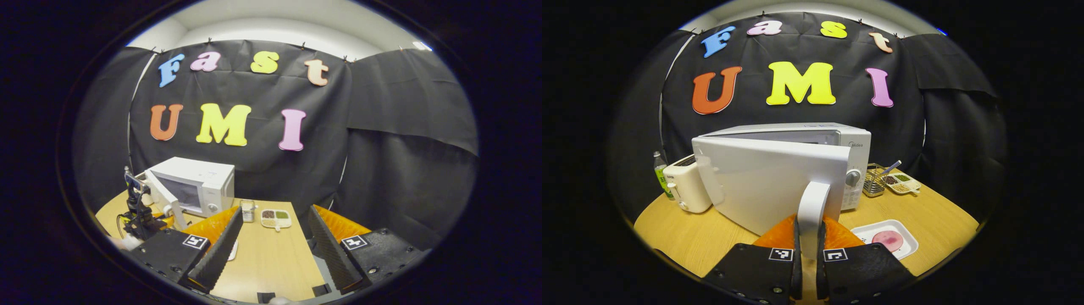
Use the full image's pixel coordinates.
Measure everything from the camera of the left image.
| 3D distance between the rack located at (248, 210) and the microwave located at (203, 181) | 29.2 centimetres. |
| viewer distance to the microwave located at (203, 181) | 51.9 centimetres. |
| the spot at pixel (310, 198) distance to camera | 101.1 centimetres. |
